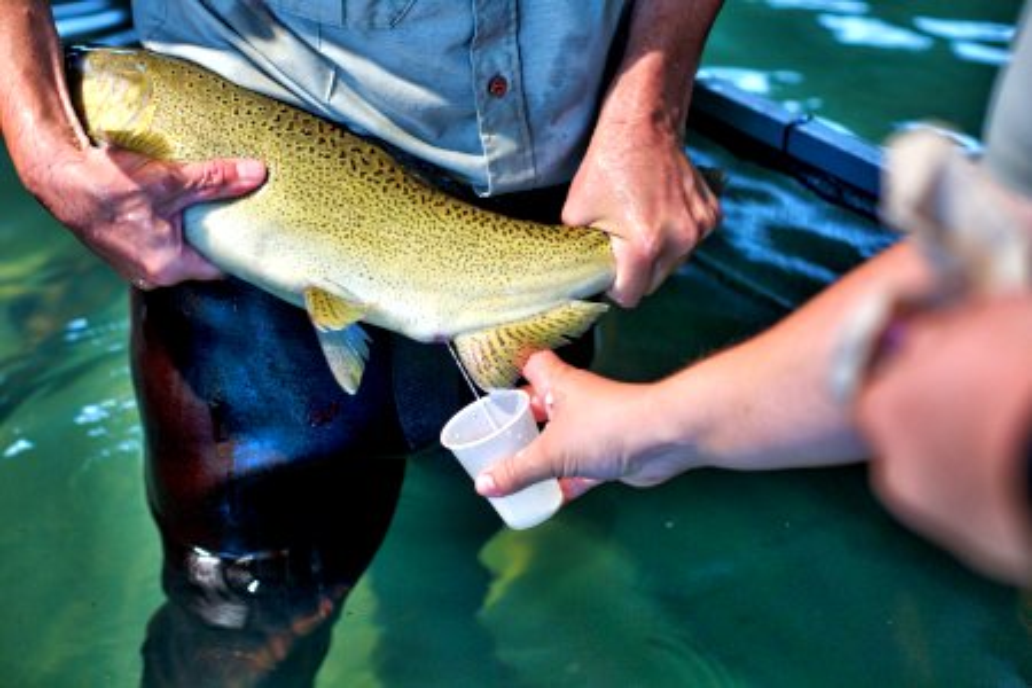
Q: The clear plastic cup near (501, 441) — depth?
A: ~108 centimetres
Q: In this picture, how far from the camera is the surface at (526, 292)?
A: ~115 centimetres
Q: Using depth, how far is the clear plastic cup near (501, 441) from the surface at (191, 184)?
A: ~24 centimetres
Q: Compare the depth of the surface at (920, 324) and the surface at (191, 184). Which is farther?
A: The surface at (191, 184)
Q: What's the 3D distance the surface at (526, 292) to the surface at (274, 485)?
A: ~21 centimetres
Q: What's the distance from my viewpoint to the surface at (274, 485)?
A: ~123 centimetres
